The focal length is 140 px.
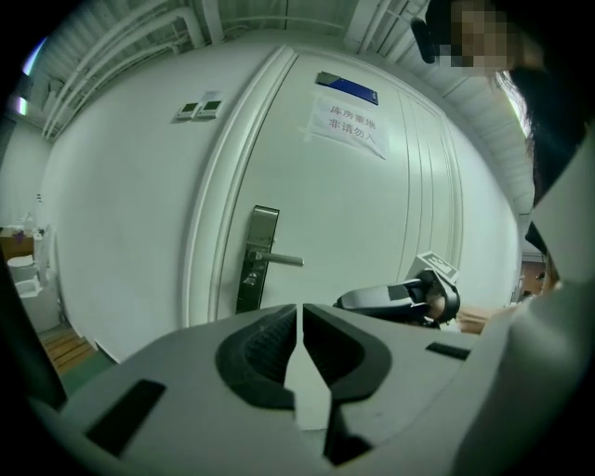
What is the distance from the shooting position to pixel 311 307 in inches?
3.82

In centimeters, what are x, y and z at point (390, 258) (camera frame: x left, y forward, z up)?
(-33.2, 45.0, -8.1)

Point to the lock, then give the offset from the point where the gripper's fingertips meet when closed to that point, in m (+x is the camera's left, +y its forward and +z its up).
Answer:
(258, 257), offset (0.103, 0.224, 0.003)

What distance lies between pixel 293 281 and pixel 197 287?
0.989 ft

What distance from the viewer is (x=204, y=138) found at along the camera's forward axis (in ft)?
1.279

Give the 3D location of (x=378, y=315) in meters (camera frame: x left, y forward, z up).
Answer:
(-0.084, 0.122, -0.082)

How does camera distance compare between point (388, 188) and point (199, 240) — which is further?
point (388, 188)

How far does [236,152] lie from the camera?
15.39 inches

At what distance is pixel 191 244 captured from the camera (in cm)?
35.8

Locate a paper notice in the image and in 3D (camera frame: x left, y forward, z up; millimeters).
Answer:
(350, 125), at (-200, 439, 427)

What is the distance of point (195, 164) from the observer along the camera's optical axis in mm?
386

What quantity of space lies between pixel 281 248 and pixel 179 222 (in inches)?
13.68

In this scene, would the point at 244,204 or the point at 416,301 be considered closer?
the point at 416,301

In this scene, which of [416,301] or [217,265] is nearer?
[416,301]

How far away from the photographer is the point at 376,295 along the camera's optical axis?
0.135 meters

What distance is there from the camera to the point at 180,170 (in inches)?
14.96

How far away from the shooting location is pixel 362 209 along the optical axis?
0.440 meters

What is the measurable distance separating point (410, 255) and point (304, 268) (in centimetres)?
42.3

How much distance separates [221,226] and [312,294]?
35.0 cm
